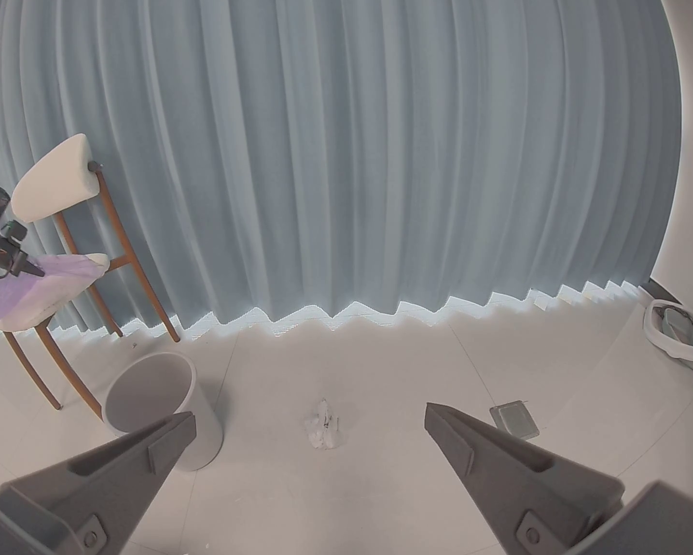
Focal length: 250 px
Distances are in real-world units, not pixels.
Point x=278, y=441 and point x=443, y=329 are 68.4 cm apart.
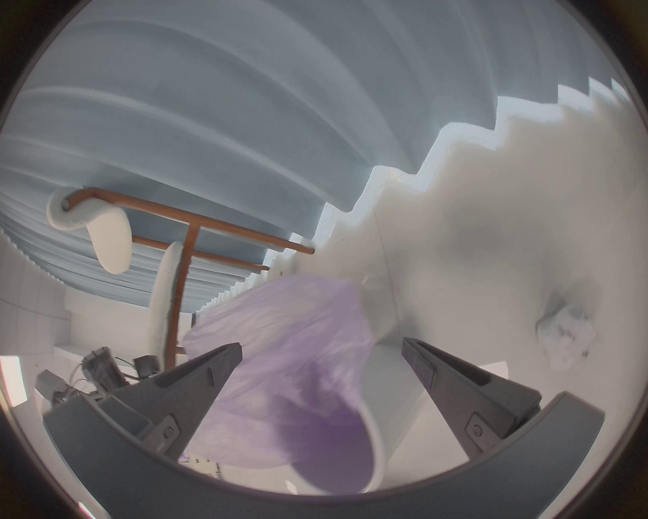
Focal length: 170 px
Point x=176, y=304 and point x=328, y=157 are 55.2 cm apart.
